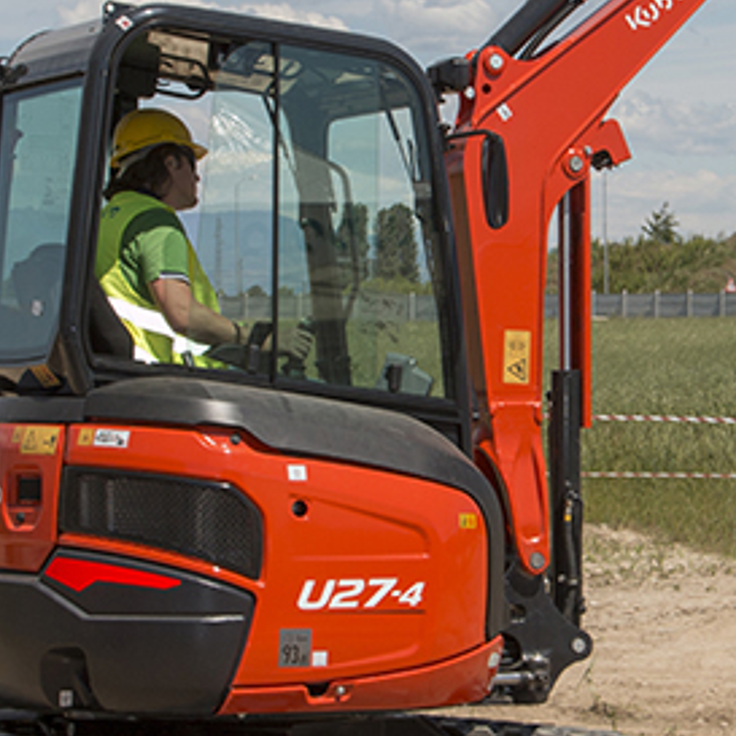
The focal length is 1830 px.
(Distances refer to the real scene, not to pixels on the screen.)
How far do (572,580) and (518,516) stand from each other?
1.29 feet

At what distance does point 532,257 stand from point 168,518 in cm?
184

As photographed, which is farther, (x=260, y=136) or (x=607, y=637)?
(x=607, y=637)

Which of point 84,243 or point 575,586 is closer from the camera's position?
point 84,243

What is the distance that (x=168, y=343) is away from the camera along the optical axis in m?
6.07

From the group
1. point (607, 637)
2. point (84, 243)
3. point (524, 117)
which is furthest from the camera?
point (607, 637)

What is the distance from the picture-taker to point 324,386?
6.11m

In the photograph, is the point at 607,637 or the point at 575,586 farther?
the point at 607,637

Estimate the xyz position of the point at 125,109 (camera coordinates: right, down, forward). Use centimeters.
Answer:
(-83, -89, 636)

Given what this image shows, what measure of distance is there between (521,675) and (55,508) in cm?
188

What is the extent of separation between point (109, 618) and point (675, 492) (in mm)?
11619

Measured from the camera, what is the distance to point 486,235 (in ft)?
22.0

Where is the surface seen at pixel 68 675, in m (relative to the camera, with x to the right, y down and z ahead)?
(-0.95, 0.98, 5.93)

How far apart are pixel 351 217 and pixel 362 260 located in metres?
0.15

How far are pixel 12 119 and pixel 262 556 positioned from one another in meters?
1.93

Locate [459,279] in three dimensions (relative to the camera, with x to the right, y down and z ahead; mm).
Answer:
(320, -311, 6392)

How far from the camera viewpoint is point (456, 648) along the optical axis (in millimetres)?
6124

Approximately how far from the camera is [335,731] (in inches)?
254

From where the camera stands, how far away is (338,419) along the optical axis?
19.7ft

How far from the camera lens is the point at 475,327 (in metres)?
6.50

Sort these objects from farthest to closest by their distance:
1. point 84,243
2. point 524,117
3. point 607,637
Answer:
1. point 607,637
2. point 524,117
3. point 84,243

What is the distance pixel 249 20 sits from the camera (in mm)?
6085

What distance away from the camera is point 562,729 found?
660 cm
